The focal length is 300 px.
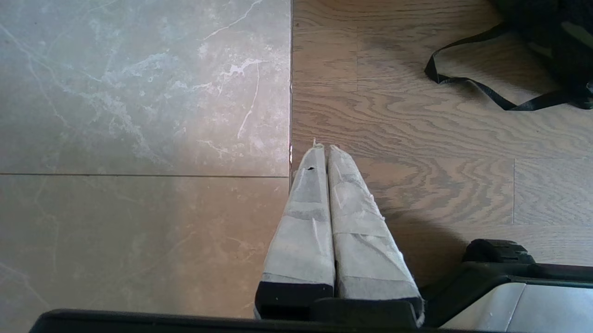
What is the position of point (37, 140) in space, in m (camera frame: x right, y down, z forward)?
(-0.535, -0.062, 0.609)

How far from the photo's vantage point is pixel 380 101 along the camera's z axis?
0.589m

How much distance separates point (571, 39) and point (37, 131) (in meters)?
0.990

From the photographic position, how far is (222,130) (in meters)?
0.593

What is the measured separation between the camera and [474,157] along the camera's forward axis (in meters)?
0.585

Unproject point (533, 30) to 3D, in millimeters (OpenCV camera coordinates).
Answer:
(418, -251, 528)

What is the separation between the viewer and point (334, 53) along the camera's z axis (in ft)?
1.936

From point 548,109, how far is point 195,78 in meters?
0.696

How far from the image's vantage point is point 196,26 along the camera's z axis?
59.4 cm

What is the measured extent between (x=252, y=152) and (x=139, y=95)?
0.257 meters

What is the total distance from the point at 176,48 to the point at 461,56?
1.853ft

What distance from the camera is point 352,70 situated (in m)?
0.590

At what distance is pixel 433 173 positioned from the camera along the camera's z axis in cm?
58.8

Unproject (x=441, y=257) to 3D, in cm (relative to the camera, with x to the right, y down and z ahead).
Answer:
(28.4, 17.2, 58.9)

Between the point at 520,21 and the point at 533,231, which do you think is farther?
the point at 533,231

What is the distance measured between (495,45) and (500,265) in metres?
0.432

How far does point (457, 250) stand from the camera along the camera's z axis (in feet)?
1.929

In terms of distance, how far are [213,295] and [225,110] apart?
0.371 meters

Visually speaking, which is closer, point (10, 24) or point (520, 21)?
point (520, 21)

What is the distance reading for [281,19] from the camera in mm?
591
